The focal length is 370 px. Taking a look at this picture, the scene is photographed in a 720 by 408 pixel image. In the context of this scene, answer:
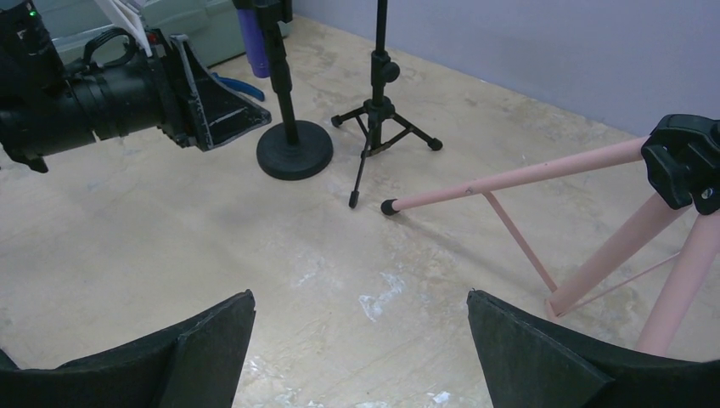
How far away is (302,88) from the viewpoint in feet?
2.06

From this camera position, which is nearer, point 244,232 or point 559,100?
point 244,232

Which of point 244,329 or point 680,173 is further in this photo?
point 680,173

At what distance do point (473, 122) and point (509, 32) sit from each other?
0.15 meters

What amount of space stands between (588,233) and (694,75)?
0.846 feet

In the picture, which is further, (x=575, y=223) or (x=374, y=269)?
(x=575, y=223)

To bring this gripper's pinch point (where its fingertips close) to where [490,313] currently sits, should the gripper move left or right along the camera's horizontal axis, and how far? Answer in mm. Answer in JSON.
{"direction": "right", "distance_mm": 43}

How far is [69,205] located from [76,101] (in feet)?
0.88

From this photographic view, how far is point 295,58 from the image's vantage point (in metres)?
0.68

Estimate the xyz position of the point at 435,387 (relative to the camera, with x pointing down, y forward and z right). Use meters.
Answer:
(0.173, 0.355, 0.067)

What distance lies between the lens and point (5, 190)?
494mm

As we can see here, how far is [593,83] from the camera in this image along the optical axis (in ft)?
1.82

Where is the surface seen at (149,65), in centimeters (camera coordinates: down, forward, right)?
(-11.7, 29.9, -17.7)

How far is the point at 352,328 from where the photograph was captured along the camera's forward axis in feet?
1.28

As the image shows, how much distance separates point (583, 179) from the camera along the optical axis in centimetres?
51.1

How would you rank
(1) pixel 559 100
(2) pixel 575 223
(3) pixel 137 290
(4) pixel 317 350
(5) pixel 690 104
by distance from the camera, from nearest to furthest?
(4) pixel 317 350 → (3) pixel 137 290 → (2) pixel 575 223 → (5) pixel 690 104 → (1) pixel 559 100

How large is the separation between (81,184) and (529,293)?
59.7 centimetres

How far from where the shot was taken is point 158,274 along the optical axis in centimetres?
42.4

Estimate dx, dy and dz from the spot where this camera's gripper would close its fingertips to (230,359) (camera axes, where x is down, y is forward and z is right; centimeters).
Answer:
(1.2, -3.0, -4.1)

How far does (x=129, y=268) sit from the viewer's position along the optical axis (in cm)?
42.8

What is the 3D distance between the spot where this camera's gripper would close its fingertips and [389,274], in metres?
0.28

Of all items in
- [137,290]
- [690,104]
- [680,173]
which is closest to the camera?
[680,173]

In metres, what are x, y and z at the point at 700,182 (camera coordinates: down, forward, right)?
(-0.013, 0.185, 0.170)

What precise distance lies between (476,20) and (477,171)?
0.857ft

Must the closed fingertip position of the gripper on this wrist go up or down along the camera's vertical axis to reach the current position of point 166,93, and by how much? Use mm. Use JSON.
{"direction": "up", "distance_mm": 135}

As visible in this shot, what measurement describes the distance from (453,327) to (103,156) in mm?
538

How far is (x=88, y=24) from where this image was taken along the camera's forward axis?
508 millimetres
